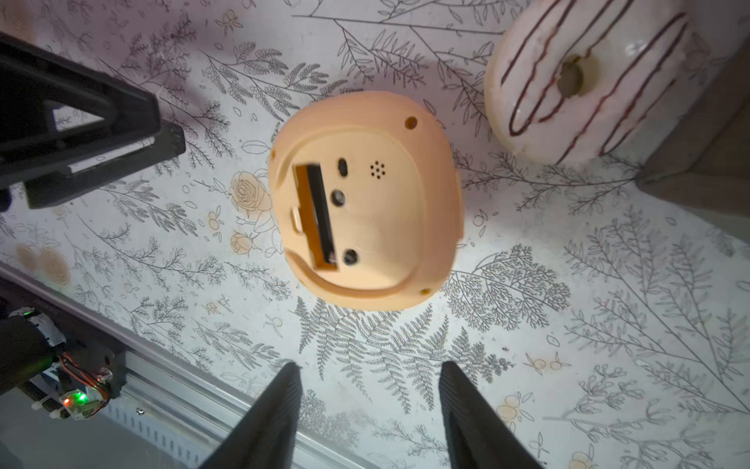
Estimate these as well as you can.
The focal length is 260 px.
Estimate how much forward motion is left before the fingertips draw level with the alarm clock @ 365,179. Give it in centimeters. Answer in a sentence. Ignoring sideways offset, the alarm clock @ 365,179 is ahead of the fingertips along the gripper's pointing direction by 4.3 centimeters.
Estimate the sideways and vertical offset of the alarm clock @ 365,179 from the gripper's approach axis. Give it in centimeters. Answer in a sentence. To center the alarm clock @ 365,179 on the tool axis, the gripper moves 0.3 centimeters left and 5.7 centimeters up.
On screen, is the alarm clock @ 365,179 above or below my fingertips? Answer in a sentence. In the image, the alarm clock @ 365,179 is above the fingertips.
